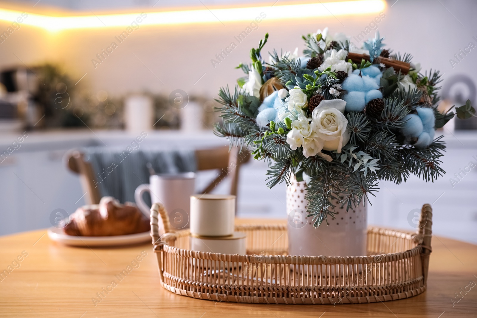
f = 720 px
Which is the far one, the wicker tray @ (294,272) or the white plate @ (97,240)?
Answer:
The white plate.
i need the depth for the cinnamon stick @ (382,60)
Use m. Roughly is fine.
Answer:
1.11 metres.
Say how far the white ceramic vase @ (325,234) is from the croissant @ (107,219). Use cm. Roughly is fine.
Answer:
46 centimetres.
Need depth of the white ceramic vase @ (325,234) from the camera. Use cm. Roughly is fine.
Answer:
112 centimetres.
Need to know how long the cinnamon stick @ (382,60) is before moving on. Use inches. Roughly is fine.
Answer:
4 inches.
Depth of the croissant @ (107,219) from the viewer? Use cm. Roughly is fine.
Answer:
138 centimetres.
